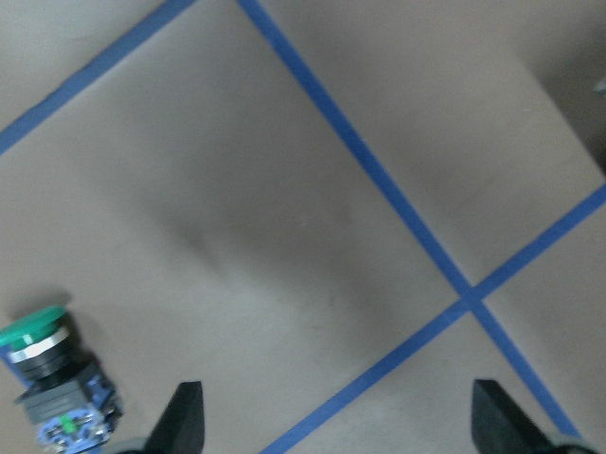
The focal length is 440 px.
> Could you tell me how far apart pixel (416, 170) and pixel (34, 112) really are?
0.218 meters
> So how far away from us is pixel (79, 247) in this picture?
0.250 meters
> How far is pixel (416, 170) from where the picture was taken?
0.260 meters
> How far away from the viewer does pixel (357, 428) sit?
0.270 meters
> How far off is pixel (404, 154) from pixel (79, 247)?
0.196 meters
